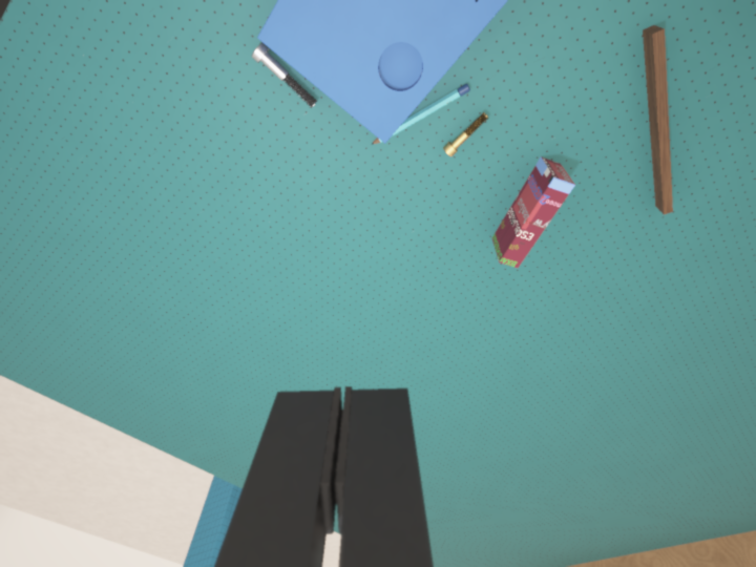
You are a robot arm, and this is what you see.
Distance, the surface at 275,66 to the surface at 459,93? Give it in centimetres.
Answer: 16
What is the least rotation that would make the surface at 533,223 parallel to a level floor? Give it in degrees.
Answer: 1
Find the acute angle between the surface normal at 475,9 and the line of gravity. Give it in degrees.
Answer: 0
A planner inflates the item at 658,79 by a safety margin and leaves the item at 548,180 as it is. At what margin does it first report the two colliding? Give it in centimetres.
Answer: 8
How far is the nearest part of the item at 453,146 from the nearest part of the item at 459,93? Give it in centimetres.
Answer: 2
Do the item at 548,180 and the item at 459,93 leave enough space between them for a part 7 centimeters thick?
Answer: Yes.
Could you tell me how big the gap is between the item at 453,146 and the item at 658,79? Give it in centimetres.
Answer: 13
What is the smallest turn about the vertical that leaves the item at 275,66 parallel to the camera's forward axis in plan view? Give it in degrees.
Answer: 48
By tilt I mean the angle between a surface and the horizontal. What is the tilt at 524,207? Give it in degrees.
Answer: 90
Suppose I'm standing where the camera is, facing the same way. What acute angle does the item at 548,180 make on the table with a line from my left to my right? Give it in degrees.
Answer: 72
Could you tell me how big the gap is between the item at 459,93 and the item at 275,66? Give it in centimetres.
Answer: 6
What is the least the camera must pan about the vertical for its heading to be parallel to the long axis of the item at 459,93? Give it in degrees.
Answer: 56
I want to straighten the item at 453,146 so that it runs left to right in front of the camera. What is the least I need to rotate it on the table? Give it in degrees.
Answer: 48
